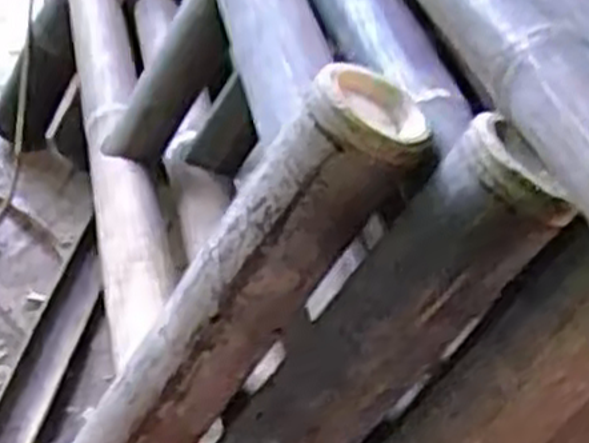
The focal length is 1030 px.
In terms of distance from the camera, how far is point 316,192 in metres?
0.567

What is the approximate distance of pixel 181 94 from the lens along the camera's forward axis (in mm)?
857

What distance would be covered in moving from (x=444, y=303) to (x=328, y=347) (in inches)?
3.16

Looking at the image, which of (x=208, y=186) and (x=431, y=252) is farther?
(x=208, y=186)

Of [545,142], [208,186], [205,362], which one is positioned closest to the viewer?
[545,142]

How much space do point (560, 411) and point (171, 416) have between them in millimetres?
238

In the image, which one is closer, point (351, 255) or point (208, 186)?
point (351, 255)

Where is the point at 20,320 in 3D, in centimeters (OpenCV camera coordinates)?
(-27.0, 9.8, 100.6)

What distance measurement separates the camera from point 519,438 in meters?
0.601

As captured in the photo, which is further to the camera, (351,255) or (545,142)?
(351,255)

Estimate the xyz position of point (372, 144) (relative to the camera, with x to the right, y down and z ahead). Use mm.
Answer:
(41, -41, 553)

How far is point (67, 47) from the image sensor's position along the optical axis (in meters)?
1.183

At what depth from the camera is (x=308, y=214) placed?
0.576m

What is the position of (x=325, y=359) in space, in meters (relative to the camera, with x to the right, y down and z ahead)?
(0.019, 0.083, 0.620)

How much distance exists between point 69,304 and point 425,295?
1.745ft

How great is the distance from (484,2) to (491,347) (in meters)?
0.197

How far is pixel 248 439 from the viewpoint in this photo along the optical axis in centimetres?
65.5

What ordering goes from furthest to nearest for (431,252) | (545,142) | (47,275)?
1. (47,275)
2. (431,252)
3. (545,142)

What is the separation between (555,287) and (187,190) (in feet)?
1.243

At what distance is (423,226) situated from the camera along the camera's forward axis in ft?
1.884

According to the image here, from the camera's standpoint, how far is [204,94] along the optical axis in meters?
0.854

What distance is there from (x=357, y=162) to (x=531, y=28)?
11.3 centimetres

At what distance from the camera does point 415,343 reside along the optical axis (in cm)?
60.1
